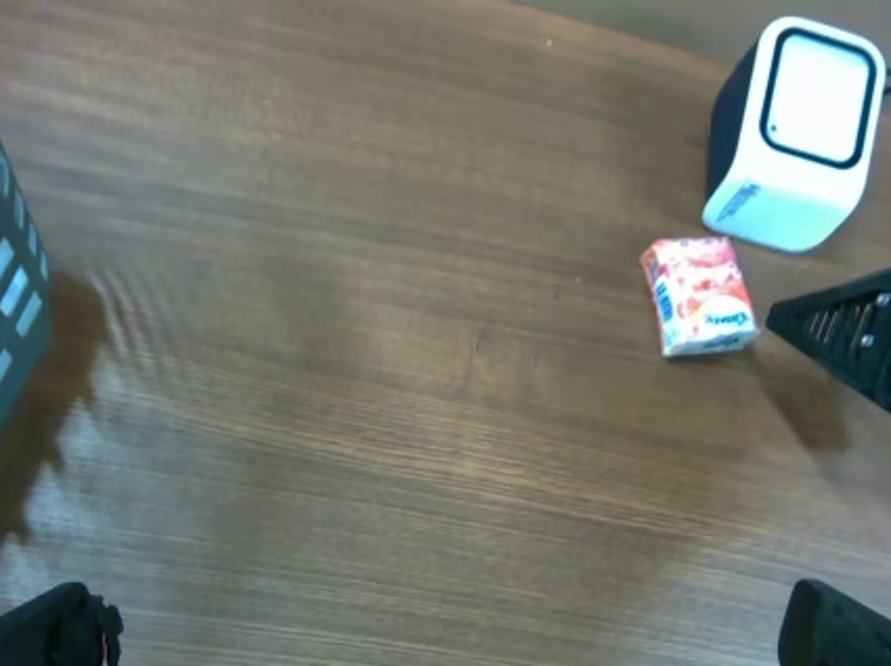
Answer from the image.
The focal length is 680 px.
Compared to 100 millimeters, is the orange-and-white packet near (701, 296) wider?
no
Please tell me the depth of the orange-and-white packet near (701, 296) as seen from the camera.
41.1 centimeters
